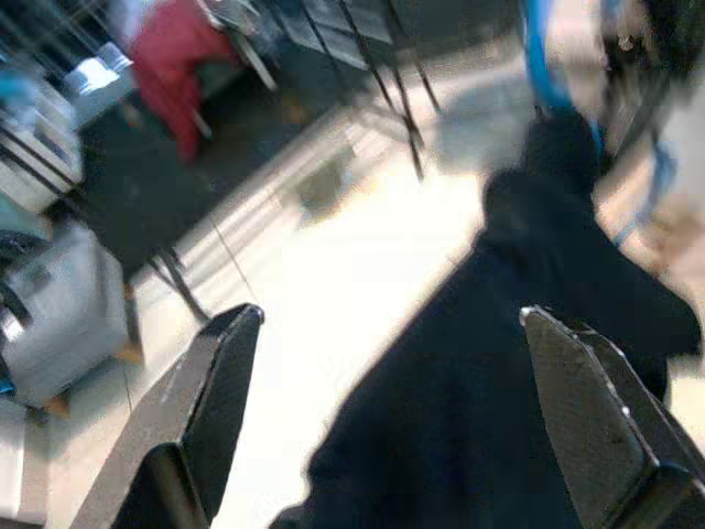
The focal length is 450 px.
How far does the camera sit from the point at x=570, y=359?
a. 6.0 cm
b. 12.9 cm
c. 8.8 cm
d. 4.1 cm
c
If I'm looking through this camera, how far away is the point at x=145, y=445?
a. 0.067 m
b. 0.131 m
a
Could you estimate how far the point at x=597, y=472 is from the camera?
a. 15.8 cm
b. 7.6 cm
b
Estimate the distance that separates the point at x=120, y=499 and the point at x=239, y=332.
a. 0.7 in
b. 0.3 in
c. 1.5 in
c
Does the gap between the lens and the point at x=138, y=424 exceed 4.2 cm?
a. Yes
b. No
a
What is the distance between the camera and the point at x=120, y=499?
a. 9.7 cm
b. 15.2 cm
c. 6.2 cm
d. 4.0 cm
c
